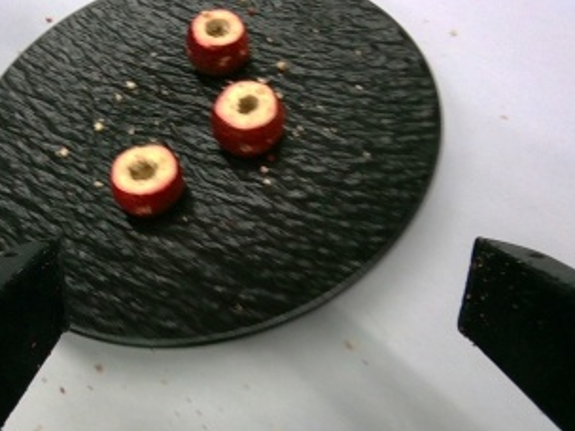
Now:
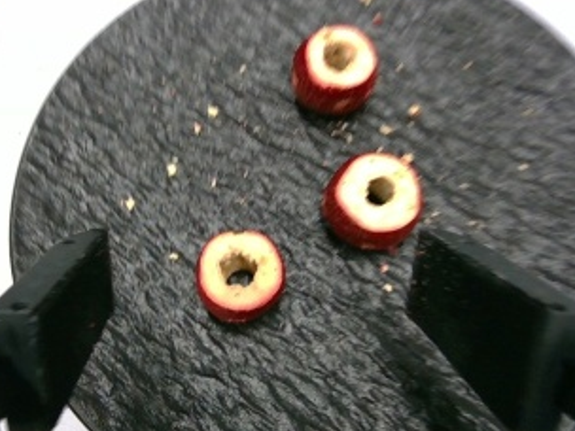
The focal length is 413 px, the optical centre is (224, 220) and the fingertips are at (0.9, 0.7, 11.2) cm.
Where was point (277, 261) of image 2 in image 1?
[173, 160]
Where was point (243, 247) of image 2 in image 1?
[146, 154]
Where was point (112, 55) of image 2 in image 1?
[50, 52]
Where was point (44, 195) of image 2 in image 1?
out of view
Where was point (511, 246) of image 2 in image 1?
[357, 139]
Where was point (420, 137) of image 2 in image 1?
[287, 81]
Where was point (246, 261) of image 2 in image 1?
[150, 166]
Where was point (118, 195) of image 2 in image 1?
[54, 147]
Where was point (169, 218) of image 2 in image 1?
[96, 160]
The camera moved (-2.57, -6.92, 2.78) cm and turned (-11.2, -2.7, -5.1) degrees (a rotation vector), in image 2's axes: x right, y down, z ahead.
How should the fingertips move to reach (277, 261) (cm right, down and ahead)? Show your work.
In image 1: (173, 160)
Lens distortion: small
Without the rotation = (173, 160) rotated by (11.2, 2.7, 5.1) degrees = (200, 71)
Disparity in y = 71 - 261 = -190 px
Pixels from centre = 71 - 220 = -149 px
Depth = (focal length * move down - pixels from centre * move ahead) / disparity = (413 * (-6.92) - (-149) * 2.78) / (-190) = (-2857.96 - (-414.22)) / (-190) = -2443.74 / (-190) = 12.9 cm
Right of the camera = (x - centre x) * depth / focal length = (277 - 224) * 12.9 / 413 = 1.7 cm
Down from the camera = (y - centre y) * depth / focal length = (261 - 220) * 12.9 / 413 = 1.3 cm
Offset = (right, down, depth) - fingertips = (1.7, 1.3, 12.9) - (0.9, 0.7, 11.2) = (0.8, 0.6, 1.7) cm
Is that point where the fingertips would close? maybe
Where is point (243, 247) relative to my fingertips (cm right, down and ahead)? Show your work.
In image 1: (146, 154)
Lens distortion: small
Without the rotation = (146, 154) rotated by (11.2, 2.7, 5.1) degrees = (173, 62)
Disparity in y = 62 - 247 = -185 px
Pixels from centre = 62 - 220 = -158 px
Depth = (focal length * move down - pixels from centre * move ahead) / disparity = (413 * (-6.92) - (-158) * 2.78) / (-185) = (-2857.96 - (-439.24)) / (-185) = -2418.72 / (-185) = 13.1 cm
Right of the camera = (x - centre x) * depth / focal length = (243 - 224) * 13.1 / 413 = 0.6 cm
Down from the camera = (y - centre y) * depth / focal length = (247 - 220) * 13.1 / 413 = 0.9 cm
Offset = (right, down, depth) - fingertips = (0.6, 0.9, 13.1) - (0.9, 0.7, 11.2) = (-0.3, 0.2, 1.9) cm
Is that point where the fingertips would close? no
